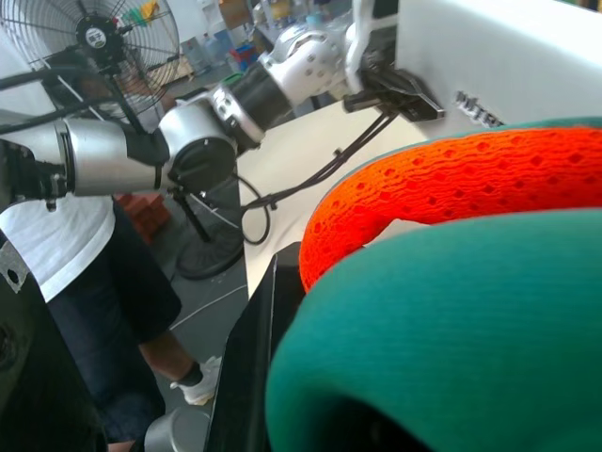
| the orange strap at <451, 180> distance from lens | 5.6 centimetres |
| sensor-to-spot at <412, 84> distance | 25.2 centimetres |
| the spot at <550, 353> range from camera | 4.0 centimetres |
